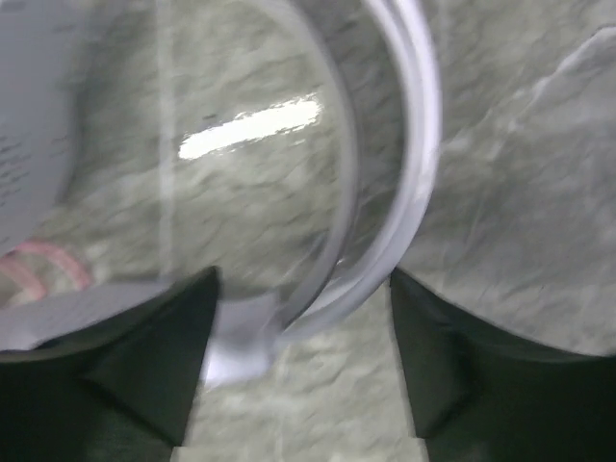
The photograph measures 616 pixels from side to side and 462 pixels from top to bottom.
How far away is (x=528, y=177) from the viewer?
0.507 feet

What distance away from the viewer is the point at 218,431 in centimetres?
23.3

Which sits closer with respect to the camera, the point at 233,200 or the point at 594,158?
the point at 594,158

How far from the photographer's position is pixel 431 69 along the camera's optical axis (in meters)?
0.12

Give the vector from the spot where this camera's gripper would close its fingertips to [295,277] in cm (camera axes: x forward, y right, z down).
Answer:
(4.2, -0.5, 0.6)

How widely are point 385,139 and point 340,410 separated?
0.481ft

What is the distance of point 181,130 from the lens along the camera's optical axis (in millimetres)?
184

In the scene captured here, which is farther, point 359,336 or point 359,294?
point 359,336

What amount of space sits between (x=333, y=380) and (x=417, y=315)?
11.1cm

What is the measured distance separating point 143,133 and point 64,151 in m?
0.05

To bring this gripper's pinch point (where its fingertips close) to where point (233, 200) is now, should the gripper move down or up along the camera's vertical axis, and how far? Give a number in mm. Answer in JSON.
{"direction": "up", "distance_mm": 32}

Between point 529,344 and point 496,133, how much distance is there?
0.336ft

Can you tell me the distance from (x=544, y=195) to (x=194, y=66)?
163mm

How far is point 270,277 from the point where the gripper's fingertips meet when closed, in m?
0.05

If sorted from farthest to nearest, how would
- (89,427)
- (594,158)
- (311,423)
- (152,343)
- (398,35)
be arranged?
1. (311,423)
2. (594,158)
3. (398,35)
4. (152,343)
5. (89,427)

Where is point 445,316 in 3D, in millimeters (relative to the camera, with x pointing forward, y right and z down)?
(95, 33, 22)

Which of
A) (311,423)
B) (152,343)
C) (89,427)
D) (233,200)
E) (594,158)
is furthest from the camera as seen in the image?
(311,423)

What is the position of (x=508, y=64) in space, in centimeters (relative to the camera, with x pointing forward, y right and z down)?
(14.5, 7.5, -6.4)

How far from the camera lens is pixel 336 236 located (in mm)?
176

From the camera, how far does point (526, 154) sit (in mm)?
153

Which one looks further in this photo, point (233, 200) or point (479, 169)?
point (233, 200)

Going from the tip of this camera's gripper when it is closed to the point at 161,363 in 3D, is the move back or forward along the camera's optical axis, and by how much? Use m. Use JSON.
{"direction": "back", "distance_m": 0.052}

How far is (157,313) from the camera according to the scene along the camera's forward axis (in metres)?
0.10

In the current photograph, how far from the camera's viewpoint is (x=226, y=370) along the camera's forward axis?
0.14m

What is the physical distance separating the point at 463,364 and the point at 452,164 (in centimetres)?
10.4

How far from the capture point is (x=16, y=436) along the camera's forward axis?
56 mm

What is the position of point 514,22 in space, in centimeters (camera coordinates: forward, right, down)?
(14.1, 7.5, -7.8)
